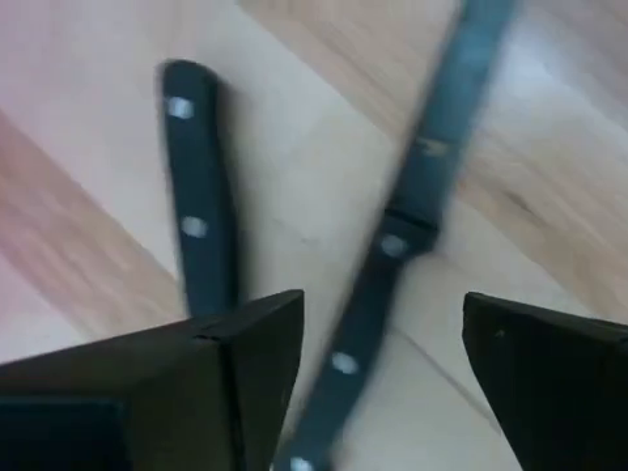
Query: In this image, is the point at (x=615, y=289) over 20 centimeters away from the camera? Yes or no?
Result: No
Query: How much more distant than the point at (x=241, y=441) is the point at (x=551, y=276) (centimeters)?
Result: 5 centimeters, approximately.
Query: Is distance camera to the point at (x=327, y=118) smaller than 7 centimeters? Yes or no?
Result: No
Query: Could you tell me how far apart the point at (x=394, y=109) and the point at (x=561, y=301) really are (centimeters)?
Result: Around 8 centimeters.
